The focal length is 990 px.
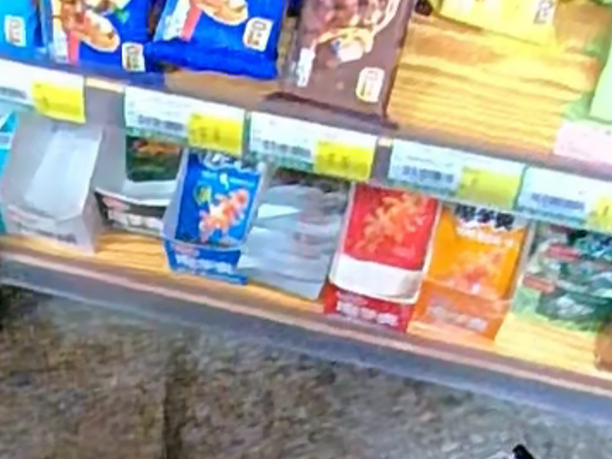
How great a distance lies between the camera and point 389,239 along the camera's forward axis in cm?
85.1

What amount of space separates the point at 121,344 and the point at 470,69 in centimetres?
45.9

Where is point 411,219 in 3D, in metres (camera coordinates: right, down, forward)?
(0.089, -0.009, 0.838)

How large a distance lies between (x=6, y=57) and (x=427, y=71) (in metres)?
0.27

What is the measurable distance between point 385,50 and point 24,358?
0.53m

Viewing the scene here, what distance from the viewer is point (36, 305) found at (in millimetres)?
949

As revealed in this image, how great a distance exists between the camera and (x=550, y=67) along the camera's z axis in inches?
24.94

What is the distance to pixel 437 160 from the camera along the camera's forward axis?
60.4cm

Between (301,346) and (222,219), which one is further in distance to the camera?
(301,346)

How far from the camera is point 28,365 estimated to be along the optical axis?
942 mm

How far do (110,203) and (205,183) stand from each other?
0.269 feet

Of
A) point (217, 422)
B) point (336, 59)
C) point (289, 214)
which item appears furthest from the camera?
point (217, 422)

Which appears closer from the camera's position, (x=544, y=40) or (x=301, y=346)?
(x=544, y=40)

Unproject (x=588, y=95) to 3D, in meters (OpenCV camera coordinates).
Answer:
(0.173, -0.082, 0.614)

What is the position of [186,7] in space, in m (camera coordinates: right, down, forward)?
(-0.069, -0.129, 0.568)

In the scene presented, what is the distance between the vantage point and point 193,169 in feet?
2.67

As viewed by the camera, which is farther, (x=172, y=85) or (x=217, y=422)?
(x=217, y=422)

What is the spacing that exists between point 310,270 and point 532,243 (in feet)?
0.55

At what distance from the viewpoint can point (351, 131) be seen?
0.60 metres

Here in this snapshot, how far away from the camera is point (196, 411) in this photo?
2.985 ft

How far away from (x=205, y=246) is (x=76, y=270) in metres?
0.13

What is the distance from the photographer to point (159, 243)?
84.0cm

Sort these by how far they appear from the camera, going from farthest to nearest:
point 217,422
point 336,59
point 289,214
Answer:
point 217,422 > point 289,214 > point 336,59
